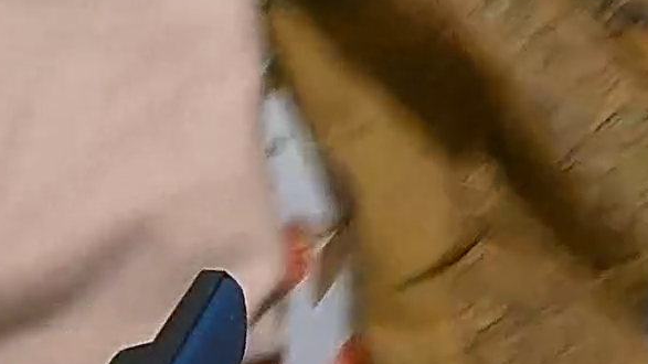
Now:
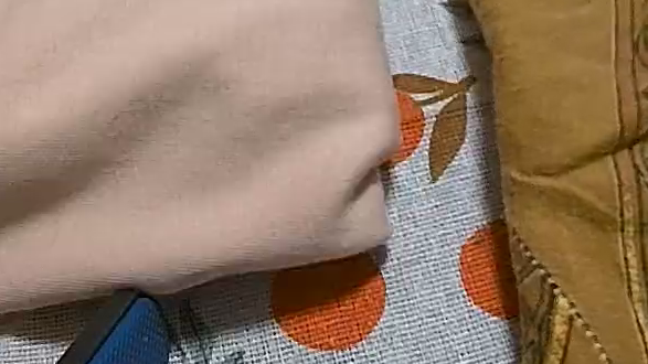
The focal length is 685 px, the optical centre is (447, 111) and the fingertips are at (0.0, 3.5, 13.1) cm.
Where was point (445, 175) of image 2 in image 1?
[325, 296]
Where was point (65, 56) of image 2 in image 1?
[40, 211]
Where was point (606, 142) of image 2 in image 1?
[436, 262]
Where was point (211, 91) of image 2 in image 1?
[151, 242]
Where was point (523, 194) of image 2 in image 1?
[380, 304]
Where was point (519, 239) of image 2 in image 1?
[379, 339]
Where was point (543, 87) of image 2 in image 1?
[389, 228]
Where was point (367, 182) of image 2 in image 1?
[266, 306]
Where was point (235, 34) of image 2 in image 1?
[167, 199]
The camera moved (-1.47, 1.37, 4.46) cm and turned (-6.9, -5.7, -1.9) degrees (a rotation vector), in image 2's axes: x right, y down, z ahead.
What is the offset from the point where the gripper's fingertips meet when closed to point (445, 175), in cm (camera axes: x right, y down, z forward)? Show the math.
Same point in image 1: (325, 296)
Lens distortion: too large to triangulate
Depth ~ 13.1 cm
Right of the camera = (x - centre x) * depth / focal length = (445 - 447) * 13.1 / 685 = 0.0 cm
Down from the camera = (y - centre y) * depth / focal length = (175 - 111) * 13.1 / 685 = 1.2 cm
Offset = (right, down, depth) - fingertips = (0.0, 1.2, 13.1) - (0.0, 3.5, 13.1) = (0.0, -2.3, 0.0) cm
Between the fingers? no
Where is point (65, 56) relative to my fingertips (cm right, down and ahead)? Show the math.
Same point in image 1: (40, 211)
Lens distortion: too large to triangulate
Depth ~ 11.2 cm
Right of the camera ~ -7.0 cm
Down from the camera ~ -1.0 cm
Offset = (right, down, depth) - fingertips = (-7.0, -1.0, 11.2) - (0.0, 3.5, 13.1) = (-7.0, -4.5, -1.9) cm
Between the fingers? no
